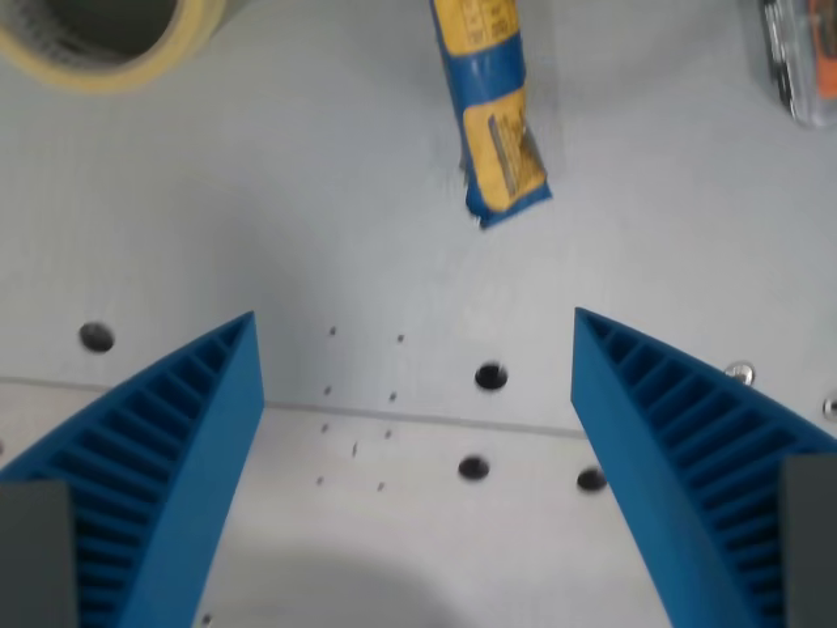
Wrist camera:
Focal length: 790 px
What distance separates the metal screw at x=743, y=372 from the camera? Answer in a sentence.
The depth of the metal screw at x=743, y=372 is 17.1 in.

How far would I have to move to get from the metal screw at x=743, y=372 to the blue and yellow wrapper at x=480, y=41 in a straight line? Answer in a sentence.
The distance of the metal screw at x=743, y=372 from the blue and yellow wrapper at x=480, y=41 is about 9.2 in.

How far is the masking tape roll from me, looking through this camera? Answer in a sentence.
The distance from the camera to the masking tape roll is 12.6 in.

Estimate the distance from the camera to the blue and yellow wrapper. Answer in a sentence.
Relative to the camera, the blue and yellow wrapper sits at a depth of 12.9 in.

